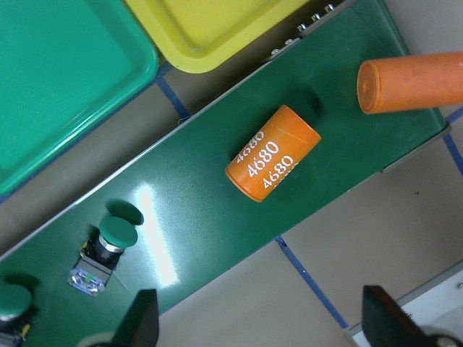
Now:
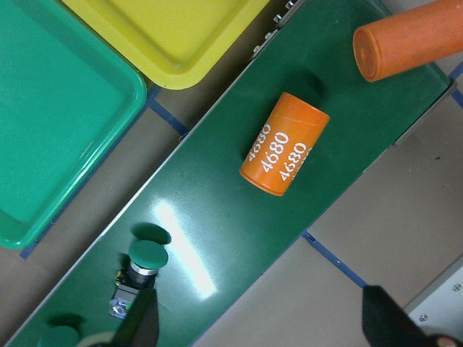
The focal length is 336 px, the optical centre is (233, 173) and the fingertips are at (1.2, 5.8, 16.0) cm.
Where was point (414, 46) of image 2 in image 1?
[413, 91]
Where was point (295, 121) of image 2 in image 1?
[288, 134]
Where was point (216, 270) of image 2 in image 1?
[181, 260]
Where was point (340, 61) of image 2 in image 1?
[342, 87]
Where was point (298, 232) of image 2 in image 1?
[270, 238]
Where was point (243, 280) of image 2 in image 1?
[205, 275]
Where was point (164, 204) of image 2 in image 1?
[144, 186]
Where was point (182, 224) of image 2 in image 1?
[158, 209]
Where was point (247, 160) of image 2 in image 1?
[235, 161]
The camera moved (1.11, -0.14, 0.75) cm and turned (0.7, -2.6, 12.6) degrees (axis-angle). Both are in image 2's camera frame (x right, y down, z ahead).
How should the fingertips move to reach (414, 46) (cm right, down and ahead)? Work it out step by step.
In image 1: (413, 91)
Lens distortion: too large to triangulate
Depth by eye ~ 25.5 cm
Right of the camera = (x - centre x) * depth / focal length = (414 - 233) * 25.5 / 336 = 13.7 cm
Down from the camera = (y - centre y) * depth / focal length = (46 - 173) * 25.5 / 336 = -9.6 cm
From the fingertips = (right, down, depth) - fingertips = (13.7, -9.6, 25.5) - (1.2, 5.8, 16.0) = (12.5, -15.4, 9.5) cm
Between the fingers? no
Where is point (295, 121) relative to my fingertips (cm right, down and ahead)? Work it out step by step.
In image 1: (288, 134)
Lens distortion: small
With the camera's turn undone = (288, 134) rotated by (-0.7, 2.6, -12.6) degrees = (294, 125)
Shift in y = 125 - 121 = 4 px, too small to triangulate
Depth by eye ~ 27.5 cm
Right of the camera = (x - centre x) * depth / focal length = (295 - 233) * 27.5 / 336 = 5.1 cm
Down from the camera = (y - centre y) * depth / focal length = (121 - 173) * 27.5 / 336 = -4.3 cm
From the fingertips = (right, down, depth) - fingertips = (5.1, -4.3, 27.5) - (1.2, 5.8, 16.0) = (3.9, -10.1, 11.5) cm
Between the fingers? no
